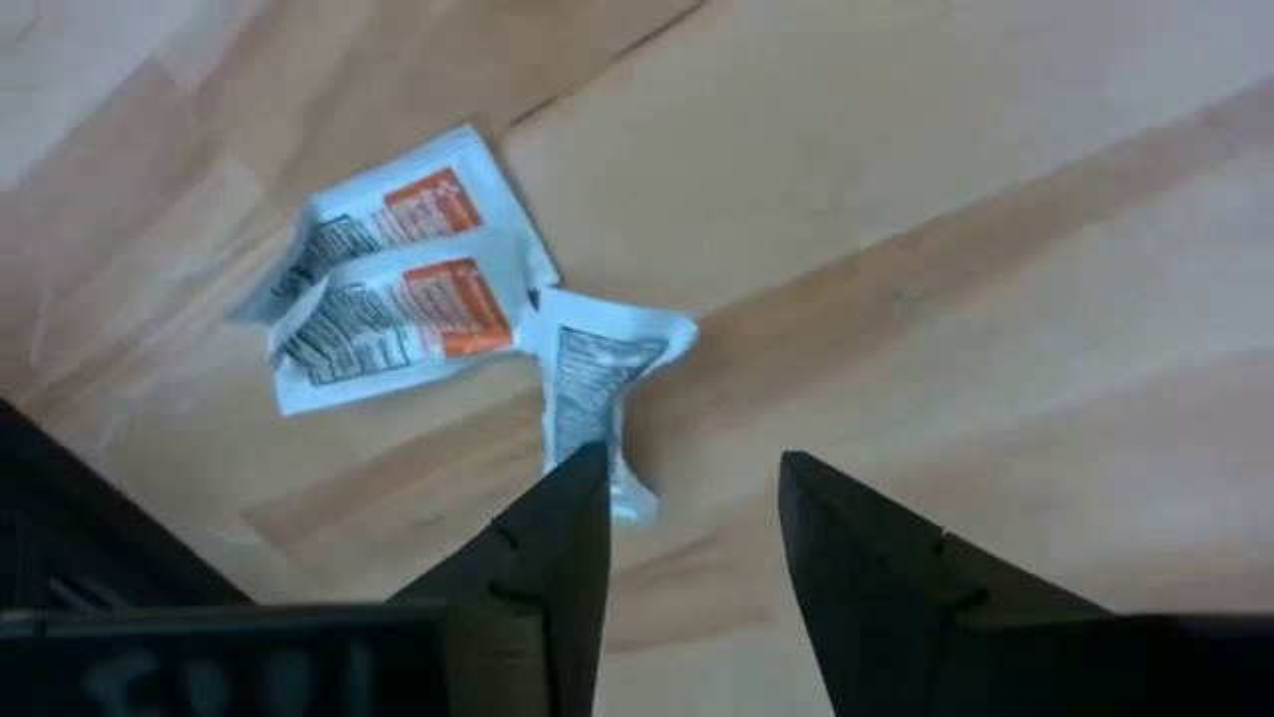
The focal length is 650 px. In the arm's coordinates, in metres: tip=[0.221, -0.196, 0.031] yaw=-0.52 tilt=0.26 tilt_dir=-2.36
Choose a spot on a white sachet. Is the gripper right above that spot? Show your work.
White sachet: at (419, 309)
Spot straight below the gripper: (701, 358)
Error right in the picture ≈ -0.058 m
Error up in the picture ≈ 0.011 m
Picture right, in the arm's axes = (cos(yaw), sin(yaw)) = (cos(-0.52), sin(-0.52)) = (0.868, -0.497)
Picture up, in the arm's axes = (-sin(yaw), cos(yaw)) = (0.497, 0.868)
Move = error right * picture right + error up * picture up = -0.058 * (0.868, -0.497) + 0.011 * (0.497, 0.868) = (-0.045, 0.038) m
Goal = tip + move = (0.221, -0.196) + (-0.045, 0.038) = (0.176, -0.158) m
Distance to move = sqrt((-0.045)^2 + 0.038^2) = 0.059 m
Lined up (within 0.02 m)? 0.059 >= 0.02, so no
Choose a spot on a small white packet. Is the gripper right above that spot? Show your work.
Small white packet: at (604, 339)
Spot straight below the gripper: (701, 358)
Error right in the picture ≈ -0.019 m
Error up in the picture ≈ 0.010 m
Picture right, in the arm's axes = (cos(yaw), sin(yaw)) = (cos(-0.52), sin(-0.52)) = (0.868, -0.497)
Picture up, in the arm's axes = (-sin(yaw), cos(yaw)) = (0.497, 0.868)
Move = error right * picture right + error up * picture up = -0.019 * (0.868, -0.497) + 0.010 * (0.497, 0.868) = (-0.012, 0.018) m
Goal = tip + move = (0.221, -0.196) + (-0.012, 0.018) = (0.209, -0.178) m
Distance to move = sqrt((-0.012)^2 + 0.018^2) = 0.022 m
Lined up (within 0.02 m)? 0.022 >= 0.02, so no
